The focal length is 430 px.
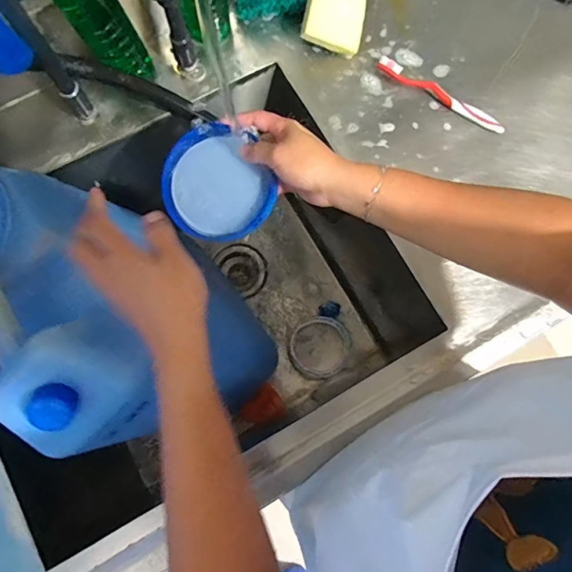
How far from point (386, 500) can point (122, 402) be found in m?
0.28

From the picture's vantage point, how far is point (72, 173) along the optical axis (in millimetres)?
600

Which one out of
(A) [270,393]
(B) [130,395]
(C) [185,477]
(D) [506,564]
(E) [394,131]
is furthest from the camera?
(A) [270,393]

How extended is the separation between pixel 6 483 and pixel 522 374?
533 millimetres

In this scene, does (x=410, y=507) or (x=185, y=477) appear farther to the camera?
(x=185, y=477)

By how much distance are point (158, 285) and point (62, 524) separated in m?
0.34

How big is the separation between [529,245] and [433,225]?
78 millimetres

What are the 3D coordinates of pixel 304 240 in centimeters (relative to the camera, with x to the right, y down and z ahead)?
(3.8, -9.5, 89.0)

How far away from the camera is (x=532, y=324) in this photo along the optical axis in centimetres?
51.1

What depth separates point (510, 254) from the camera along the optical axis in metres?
0.36

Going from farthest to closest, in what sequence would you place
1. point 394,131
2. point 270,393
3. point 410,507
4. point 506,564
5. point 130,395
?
point 270,393, point 394,131, point 130,395, point 410,507, point 506,564

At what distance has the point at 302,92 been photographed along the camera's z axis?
578 mm

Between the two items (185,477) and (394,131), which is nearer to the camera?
(185,477)

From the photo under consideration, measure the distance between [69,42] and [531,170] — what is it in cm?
63.4

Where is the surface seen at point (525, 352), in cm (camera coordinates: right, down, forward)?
(27.5, 7.6, 49.3)

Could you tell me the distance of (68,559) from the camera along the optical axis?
0.46 m

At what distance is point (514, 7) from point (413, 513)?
2.433 ft

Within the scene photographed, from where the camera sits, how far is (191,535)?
1.016 feet

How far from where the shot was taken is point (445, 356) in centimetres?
50.9

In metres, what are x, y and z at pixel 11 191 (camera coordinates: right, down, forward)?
(-0.294, -0.101, 0.460)

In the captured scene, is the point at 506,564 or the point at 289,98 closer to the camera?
the point at 506,564

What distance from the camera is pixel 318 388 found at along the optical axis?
32.47 inches

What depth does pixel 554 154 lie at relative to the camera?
568 mm
